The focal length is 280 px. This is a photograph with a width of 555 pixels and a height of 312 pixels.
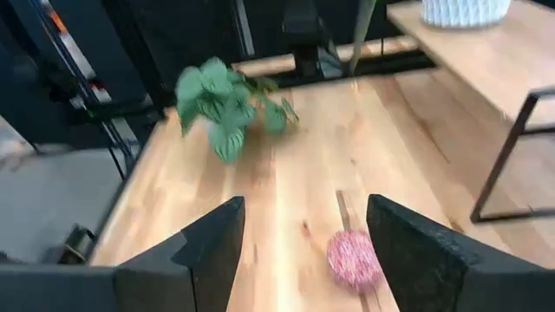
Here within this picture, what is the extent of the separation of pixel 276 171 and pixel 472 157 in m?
0.30

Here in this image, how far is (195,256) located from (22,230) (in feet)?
6.73

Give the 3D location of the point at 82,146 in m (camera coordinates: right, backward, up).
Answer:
(-1.411, -2.001, 0.081)

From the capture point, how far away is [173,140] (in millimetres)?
592

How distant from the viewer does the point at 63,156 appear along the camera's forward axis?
6.572ft

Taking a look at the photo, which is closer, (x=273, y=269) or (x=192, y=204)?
(x=273, y=269)

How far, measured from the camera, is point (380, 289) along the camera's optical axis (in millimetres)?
308

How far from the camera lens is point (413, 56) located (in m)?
0.65

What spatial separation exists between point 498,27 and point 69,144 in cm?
243.1

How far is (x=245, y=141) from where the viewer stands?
0.55m

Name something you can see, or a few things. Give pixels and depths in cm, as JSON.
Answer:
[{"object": "pink bowl", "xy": [354, 257], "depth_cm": 29.9}]

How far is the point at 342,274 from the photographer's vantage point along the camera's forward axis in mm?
290

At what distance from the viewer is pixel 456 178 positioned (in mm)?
399

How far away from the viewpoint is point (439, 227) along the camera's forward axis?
3.00 inches

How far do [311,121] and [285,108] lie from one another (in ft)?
0.22

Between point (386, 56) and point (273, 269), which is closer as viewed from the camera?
point (273, 269)

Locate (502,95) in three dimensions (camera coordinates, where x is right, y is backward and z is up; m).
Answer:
(0.232, -0.289, 0.065)

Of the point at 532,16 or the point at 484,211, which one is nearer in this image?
the point at 484,211
